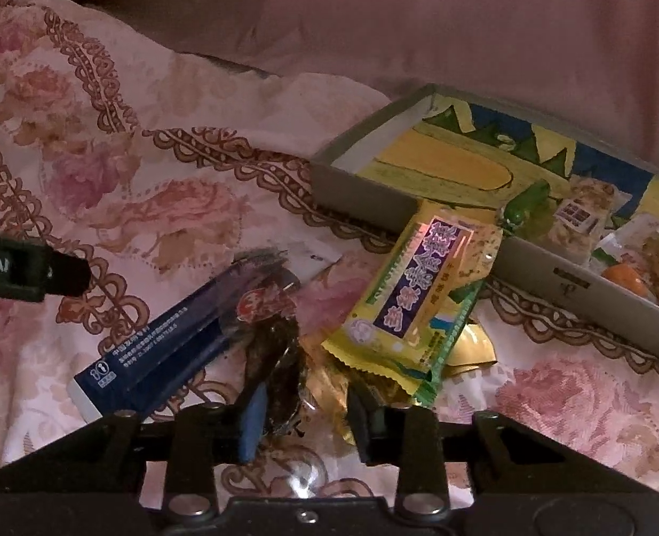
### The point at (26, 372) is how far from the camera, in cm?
15.2cm

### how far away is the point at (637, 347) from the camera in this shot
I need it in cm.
18.9cm

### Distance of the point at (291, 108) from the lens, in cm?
36.1cm

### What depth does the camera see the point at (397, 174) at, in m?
0.311m

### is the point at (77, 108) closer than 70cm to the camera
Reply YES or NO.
YES

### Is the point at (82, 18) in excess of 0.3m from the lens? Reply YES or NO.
YES

